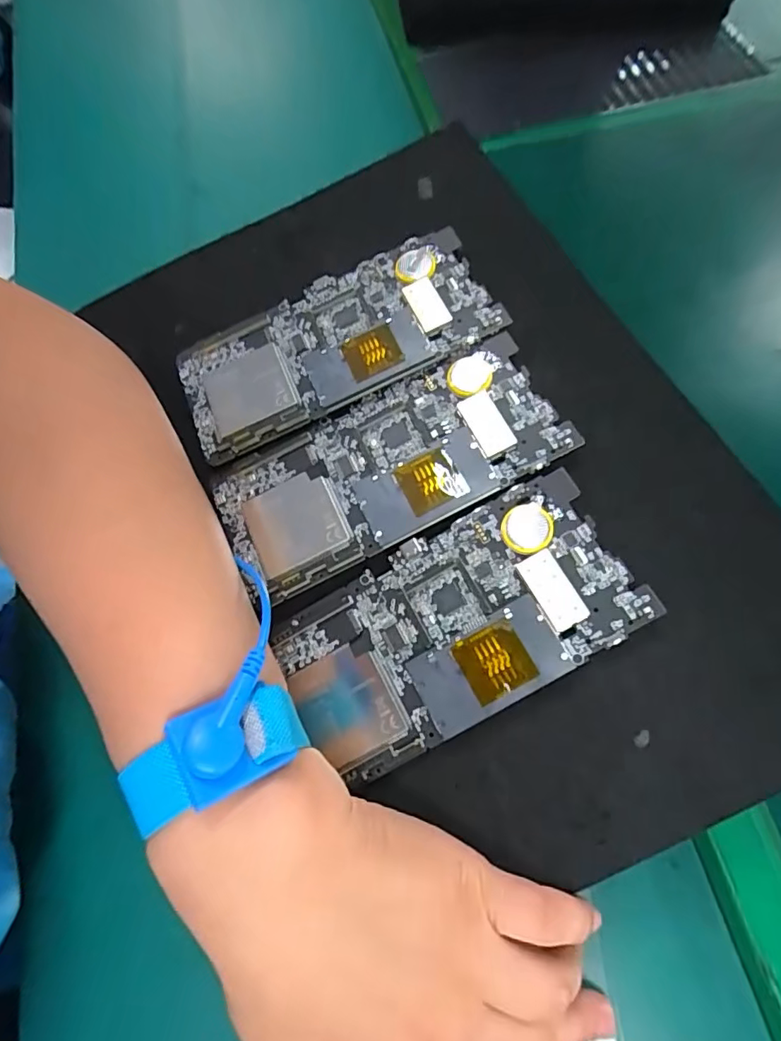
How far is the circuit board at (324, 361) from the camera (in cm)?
25.5
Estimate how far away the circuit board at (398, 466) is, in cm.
23.5
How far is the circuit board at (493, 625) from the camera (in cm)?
21.2
